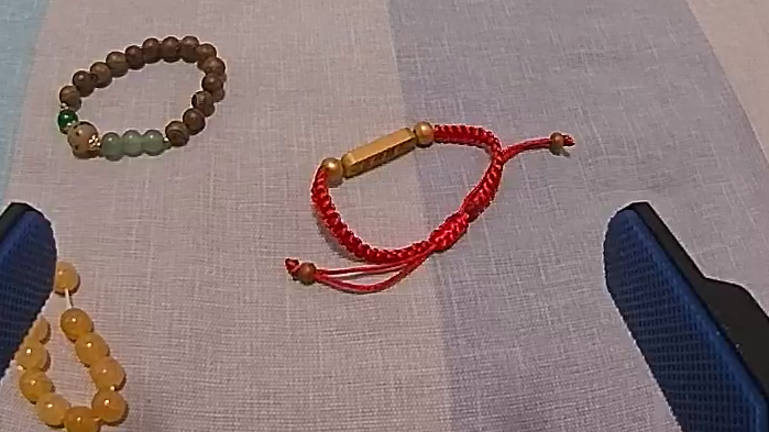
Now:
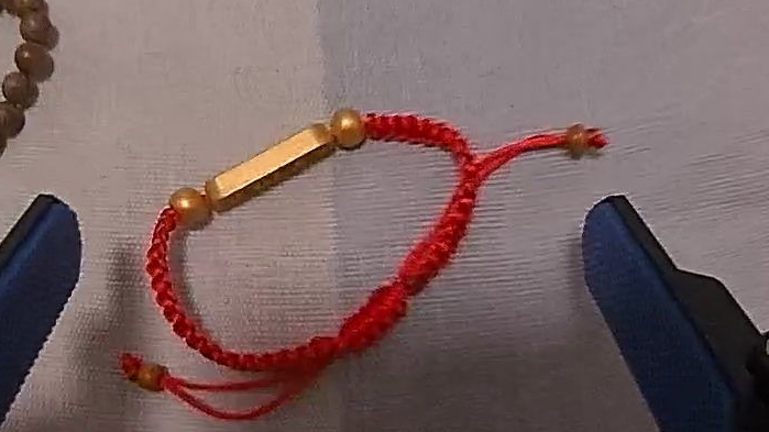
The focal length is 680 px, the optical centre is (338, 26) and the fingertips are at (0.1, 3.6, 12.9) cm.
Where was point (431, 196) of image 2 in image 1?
[475, 171]
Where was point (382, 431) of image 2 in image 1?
[460, 297]
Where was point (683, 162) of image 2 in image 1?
[621, 161]
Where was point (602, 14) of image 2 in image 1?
[566, 83]
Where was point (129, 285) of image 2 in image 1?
[284, 220]
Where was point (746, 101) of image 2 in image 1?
[656, 132]
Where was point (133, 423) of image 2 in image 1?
[291, 306]
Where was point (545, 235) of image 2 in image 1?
[543, 194]
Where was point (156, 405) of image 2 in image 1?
[307, 292]
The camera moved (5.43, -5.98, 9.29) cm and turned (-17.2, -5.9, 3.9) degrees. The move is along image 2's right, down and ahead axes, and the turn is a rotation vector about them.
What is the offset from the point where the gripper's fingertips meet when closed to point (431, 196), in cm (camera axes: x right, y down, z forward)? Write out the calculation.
Match in image 1: (475, 171)
Lens distortion: small
Without the rotation = (475, 171) rotated by (17.2, 5.9, -3.9) degrees = (550, -47)
Disparity in y = -47 − 196 = -243 px
Pixels from centre = -47 − 26 = -73 px
Depth = (focal length × move down − pixels from centre × move ahead) / disparity = (680 × (-5.98) − (-73) × 9.29) / (-243) = (-4066.4 − (-678.17)) / (-243) = -3388.23 / (-243) = 13.9 cm
Right of the camera = (x − centre x) × depth / focal length = (431 − 338) × 13.9 / 680 = 1.9 cm
Down from the camera = (y − centre y) × depth / focal length = (196 − 26) × 13.9 / 680 = 3.5 cm
Offset = (right, down, depth) − fingertips = (1.9, 3.5, 13.9) − (0.1, 3.6, 12.9) = (1.8, -0.1, 1.0) cm
Between the fingers? maybe
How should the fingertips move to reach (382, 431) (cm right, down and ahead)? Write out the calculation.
Match in image 1: (460, 297)
Lens distortion: too large to triangulate
Depth by eye ≈ 11.6 cm
Right of the camera ≈ 0.9 cm
Down from the camera ≈ 7.9 cm
Offset = (right, down, depth) − fingertips = (0.9, 7.9, 11.6) − (0.1, 3.6, 12.9) = (0.8, 4.3, -1.3) cm
Between the fingers? no
